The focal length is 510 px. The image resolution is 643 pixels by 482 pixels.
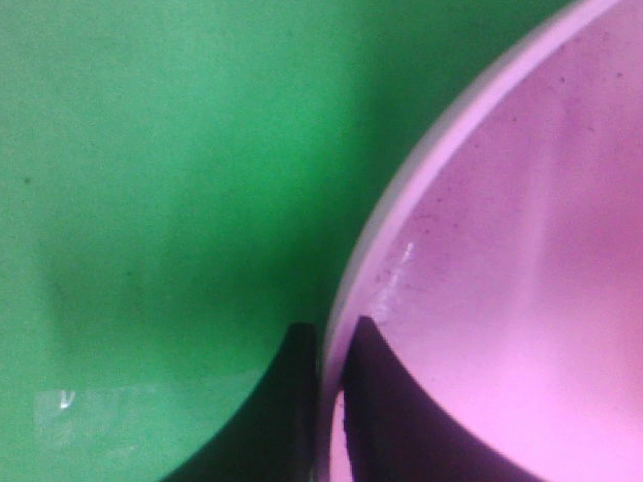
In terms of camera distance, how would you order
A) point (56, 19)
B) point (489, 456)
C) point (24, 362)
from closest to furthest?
point (489, 456) → point (56, 19) → point (24, 362)

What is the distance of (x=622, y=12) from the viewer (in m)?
0.109

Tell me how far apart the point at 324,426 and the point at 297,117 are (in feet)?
0.218

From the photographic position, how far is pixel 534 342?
4.99 inches

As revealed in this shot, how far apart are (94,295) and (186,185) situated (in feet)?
0.114

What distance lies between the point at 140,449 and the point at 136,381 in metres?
0.021

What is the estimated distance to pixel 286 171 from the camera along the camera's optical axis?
0.118 metres

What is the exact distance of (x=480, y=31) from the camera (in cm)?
11.3

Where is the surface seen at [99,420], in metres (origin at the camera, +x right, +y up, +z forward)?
(-0.056, -0.046, 0.134)

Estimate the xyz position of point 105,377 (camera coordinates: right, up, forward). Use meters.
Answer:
(-0.053, -0.034, 0.130)

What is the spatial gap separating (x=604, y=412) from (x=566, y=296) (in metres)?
0.036

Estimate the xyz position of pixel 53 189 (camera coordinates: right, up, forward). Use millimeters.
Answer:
(-58, 11, 112)

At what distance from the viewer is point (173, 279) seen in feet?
0.404

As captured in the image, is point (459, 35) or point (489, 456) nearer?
point (489, 456)

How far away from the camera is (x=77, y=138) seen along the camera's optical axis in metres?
0.110

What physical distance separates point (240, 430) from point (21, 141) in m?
0.078

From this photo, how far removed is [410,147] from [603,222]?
0.048 m

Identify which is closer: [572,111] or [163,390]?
[572,111]

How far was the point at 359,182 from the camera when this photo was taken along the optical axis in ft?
0.398

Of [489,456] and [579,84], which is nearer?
[489,456]

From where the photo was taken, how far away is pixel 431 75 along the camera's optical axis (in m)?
0.115

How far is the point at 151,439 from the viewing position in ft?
0.451

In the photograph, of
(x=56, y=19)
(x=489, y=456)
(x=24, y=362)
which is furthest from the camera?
(x=24, y=362)
